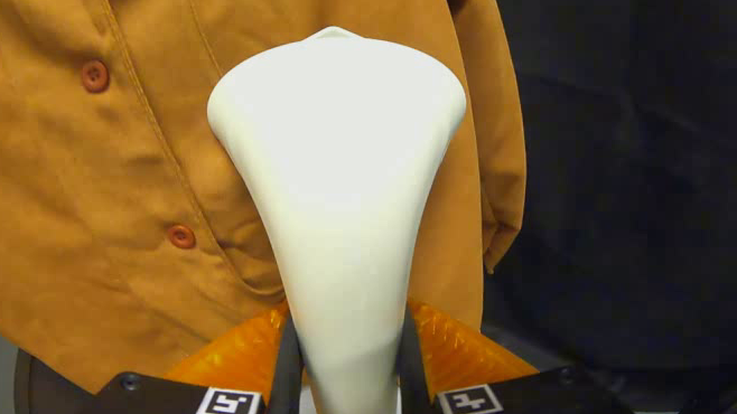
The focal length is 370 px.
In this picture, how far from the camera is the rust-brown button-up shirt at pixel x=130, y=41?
It's 4.8 in away.
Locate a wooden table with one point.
I can't tell, because I don't see any wooden table.
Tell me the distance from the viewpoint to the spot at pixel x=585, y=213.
Around 23.2 in.
